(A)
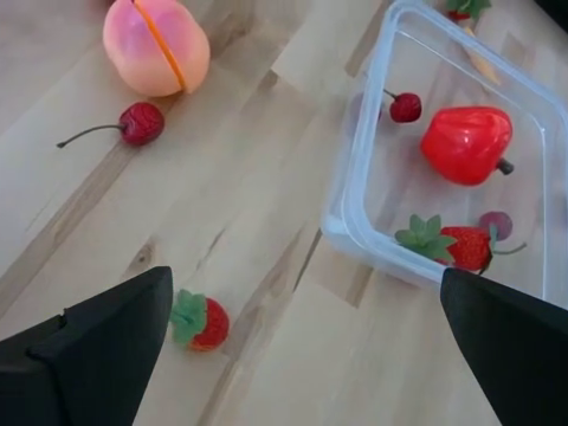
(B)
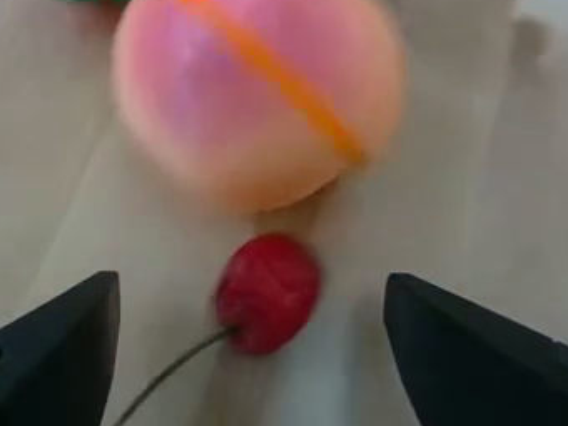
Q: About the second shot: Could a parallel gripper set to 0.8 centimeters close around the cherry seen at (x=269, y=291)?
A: No
